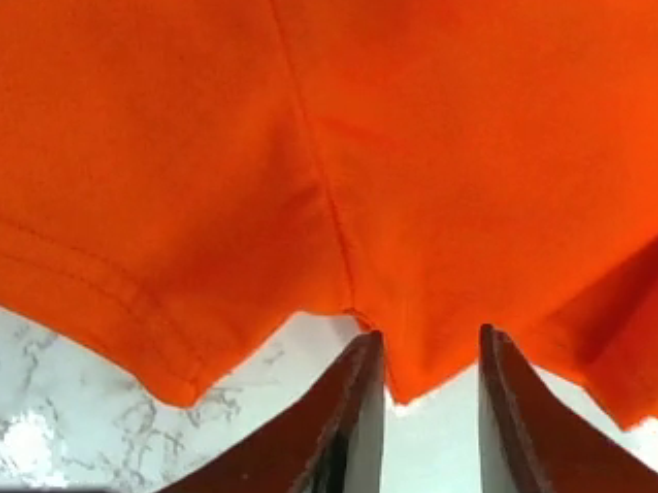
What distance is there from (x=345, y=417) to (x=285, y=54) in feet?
0.344

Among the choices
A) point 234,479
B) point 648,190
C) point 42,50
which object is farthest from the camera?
point 648,190

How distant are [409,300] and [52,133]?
9.2cm

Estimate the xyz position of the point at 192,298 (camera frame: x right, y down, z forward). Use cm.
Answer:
(-3.2, 1.3, 20.1)

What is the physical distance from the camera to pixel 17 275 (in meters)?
0.188

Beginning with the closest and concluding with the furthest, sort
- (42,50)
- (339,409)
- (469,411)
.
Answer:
(339,409) → (42,50) → (469,411)

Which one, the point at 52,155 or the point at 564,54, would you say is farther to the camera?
the point at 564,54

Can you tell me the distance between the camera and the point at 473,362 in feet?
0.725

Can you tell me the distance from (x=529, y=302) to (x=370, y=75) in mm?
76

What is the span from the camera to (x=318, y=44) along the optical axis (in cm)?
18.6

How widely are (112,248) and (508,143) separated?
3.90 inches

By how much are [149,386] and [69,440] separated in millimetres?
27

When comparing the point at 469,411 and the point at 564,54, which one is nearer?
the point at 564,54

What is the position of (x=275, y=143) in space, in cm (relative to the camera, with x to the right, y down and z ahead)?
(-1.2, -2.4, 19.2)

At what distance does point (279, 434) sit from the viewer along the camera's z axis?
98 millimetres

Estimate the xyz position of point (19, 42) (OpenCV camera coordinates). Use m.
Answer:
(-0.062, -0.041, 0.173)

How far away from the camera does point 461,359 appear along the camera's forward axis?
0.218 m

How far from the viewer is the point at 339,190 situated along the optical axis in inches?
7.70

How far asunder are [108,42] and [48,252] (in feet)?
0.159

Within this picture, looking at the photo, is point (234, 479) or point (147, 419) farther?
point (147, 419)

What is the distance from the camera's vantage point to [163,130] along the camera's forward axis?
18.5 centimetres

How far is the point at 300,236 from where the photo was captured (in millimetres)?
198

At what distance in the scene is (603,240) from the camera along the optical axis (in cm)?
22.2
